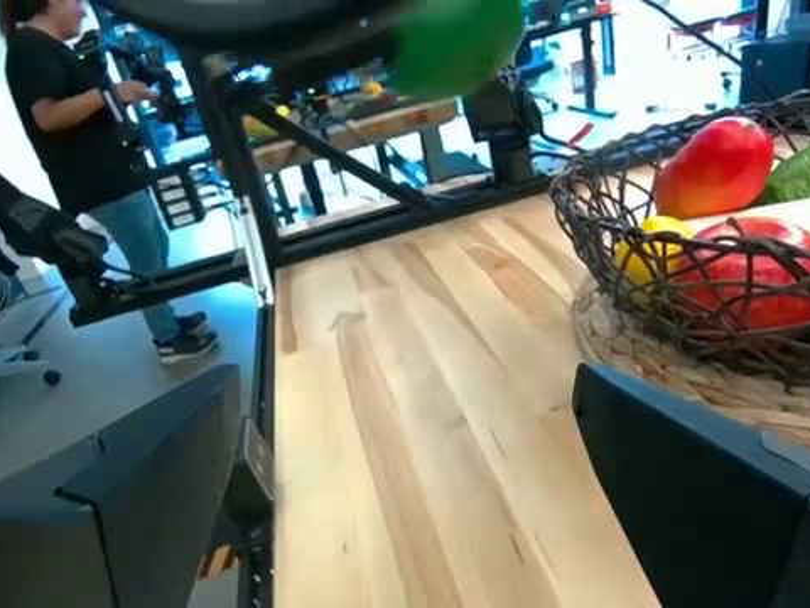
**Robot self-check: advance 37 cm in gripper direction; still short of the lemon at x=640, y=262? Write 1 for yes and 0 for no.**
0

**Find the left/right offset of the lemon at x=640, y=262 relative to the tips of the gripper.**
My estimate is 17.0 cm right.

